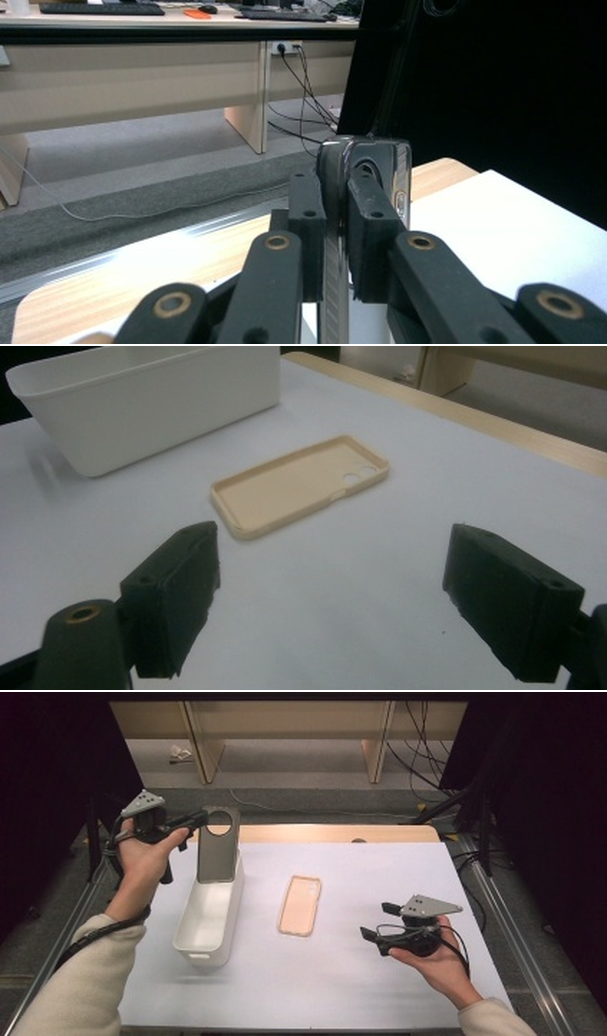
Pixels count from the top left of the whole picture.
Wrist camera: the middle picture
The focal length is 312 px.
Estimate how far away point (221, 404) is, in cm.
37.0
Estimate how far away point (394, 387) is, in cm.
51.3
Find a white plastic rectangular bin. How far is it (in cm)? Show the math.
Pixel: (142, 395)
Endpoints: (41, 424), (280, 371)
Size in the image = sqrt((280 - 41)^2 + (424 - 371)^2) = 245 px
Real size: about 25.9 cm
Depth = focal length * real size / size in the image = 312 * 25.9 / 245 = 33.0 cm
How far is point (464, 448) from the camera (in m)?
0.340
